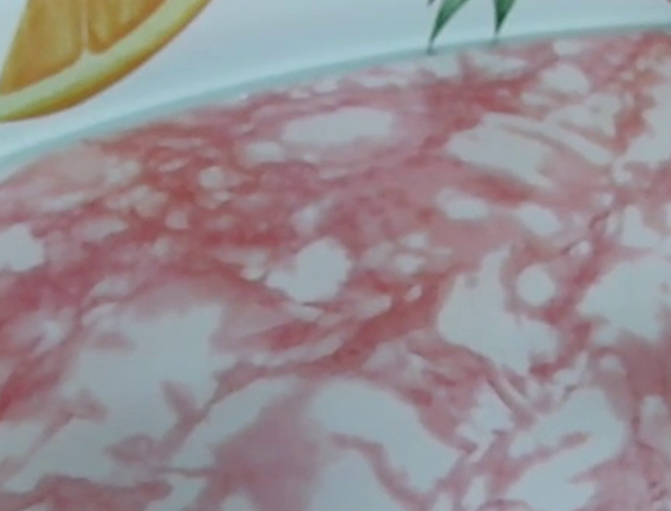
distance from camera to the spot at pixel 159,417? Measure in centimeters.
31.0 centimeters.
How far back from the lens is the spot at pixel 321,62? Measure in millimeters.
519 millimeters.
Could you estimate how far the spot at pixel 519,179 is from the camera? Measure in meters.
0.442 meters.
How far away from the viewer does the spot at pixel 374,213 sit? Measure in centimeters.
40.8 centimeters.
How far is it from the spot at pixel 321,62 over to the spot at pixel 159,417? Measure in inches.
12.8 inches.
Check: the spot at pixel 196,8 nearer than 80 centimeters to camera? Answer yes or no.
Yes.
